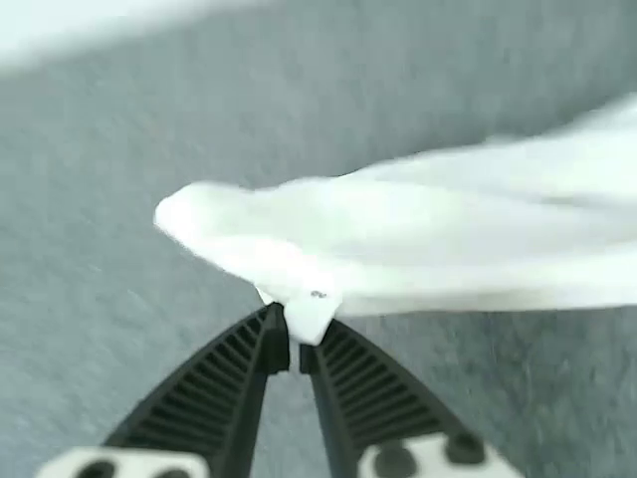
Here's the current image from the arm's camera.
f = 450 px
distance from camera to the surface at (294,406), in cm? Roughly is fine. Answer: about 32 cm
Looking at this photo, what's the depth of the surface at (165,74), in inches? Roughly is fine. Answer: about 16 in
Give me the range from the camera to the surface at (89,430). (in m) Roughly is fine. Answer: about 0.34 m
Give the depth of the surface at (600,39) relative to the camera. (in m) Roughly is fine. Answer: about 0.34 m
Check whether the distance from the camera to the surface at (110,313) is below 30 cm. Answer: no
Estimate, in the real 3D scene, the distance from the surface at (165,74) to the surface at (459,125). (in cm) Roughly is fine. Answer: about 26 cm
